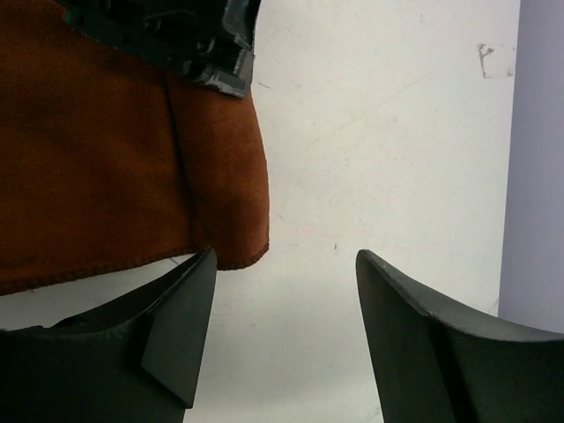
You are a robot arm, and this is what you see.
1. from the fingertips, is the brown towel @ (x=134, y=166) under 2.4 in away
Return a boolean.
false
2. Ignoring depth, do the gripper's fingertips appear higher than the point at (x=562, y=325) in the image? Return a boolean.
true
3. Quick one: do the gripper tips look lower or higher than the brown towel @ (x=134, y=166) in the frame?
lower
